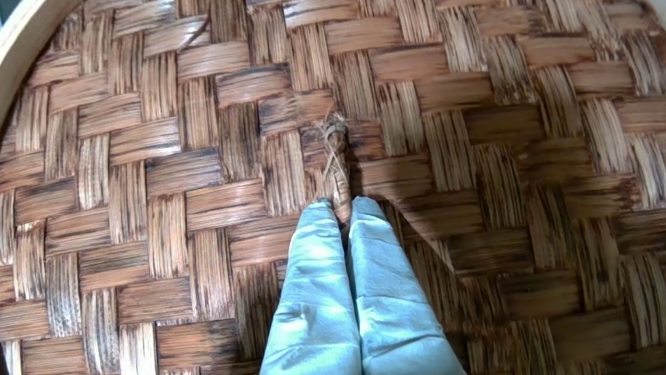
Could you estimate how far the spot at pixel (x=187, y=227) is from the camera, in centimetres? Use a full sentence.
In camera coordinates, the spot at pixel (x=187, y=227) has a depth of 16.6 cm.
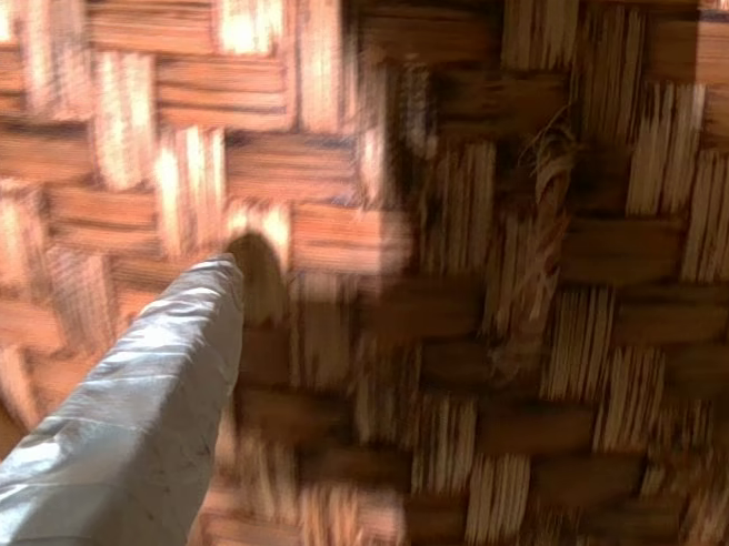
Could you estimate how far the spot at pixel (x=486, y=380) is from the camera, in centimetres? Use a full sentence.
In camera coordinates, the spot at pixel (x=486, y=380) has a depth of 15.7 cm.
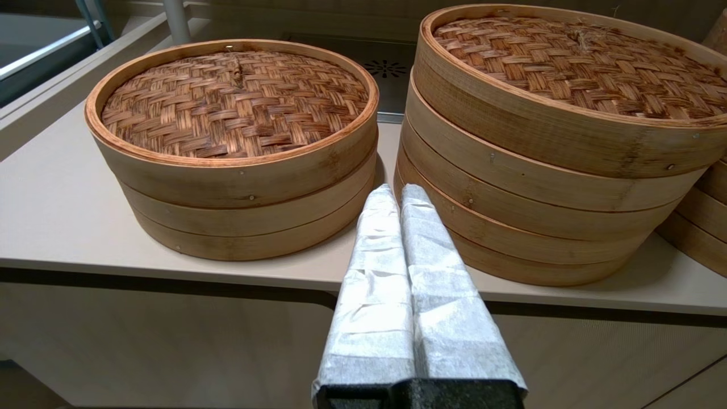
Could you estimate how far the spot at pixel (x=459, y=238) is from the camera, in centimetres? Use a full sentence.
In camera coordinates, the spot at pixel (x=459, y=238) has a depth of 33.0 cm.
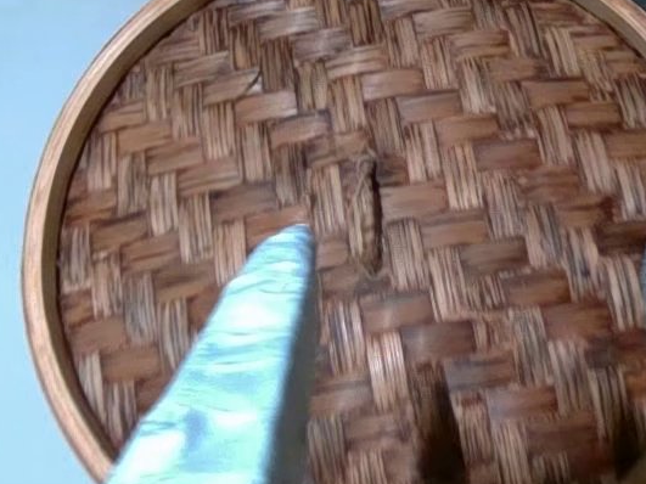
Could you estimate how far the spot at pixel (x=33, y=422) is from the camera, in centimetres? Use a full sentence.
In camera coordinates, the spot at pixel (x=33, y=422) has a depth of 37.2 cm.
